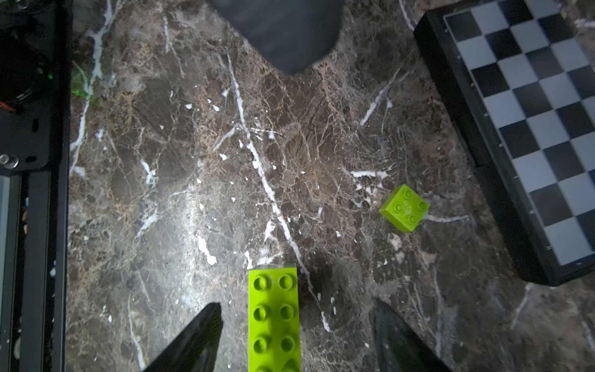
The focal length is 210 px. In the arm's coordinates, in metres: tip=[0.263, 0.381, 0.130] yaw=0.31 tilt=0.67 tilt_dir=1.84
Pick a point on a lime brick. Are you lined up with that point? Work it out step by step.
Lime brick: at (273, 309)
Going straight down, the gripper lands at: (293, 291)
Offset right in the image: about -0.013 m
Offset up in the image: about -0.010 m
Image right, in the arm's axes = (cos(yaw), sin(yaw)) = (cos(0.31), sin(0.31)) = (0.952, 0.305)
Image up, in the arm's axes = (-sin(yaw), cos(yaw)) = (-0.305, 0.952)
Move = offset right * image right + offset up * image up = -0.013 * (0.952, 0.305) + (-0.010) * (-0.305, 0.952) = (-0.009, -0.013) m
New position = tip + move = (0.263, 0.381) + (-0.009, -0.013) = (0.254, 0.368) m
Distance to move = sqrt((-0.009)^2 + (-0.013)^2) = 0.016 m
Lined up (within 0.02 m)? 0.016 < 0.02, so yes
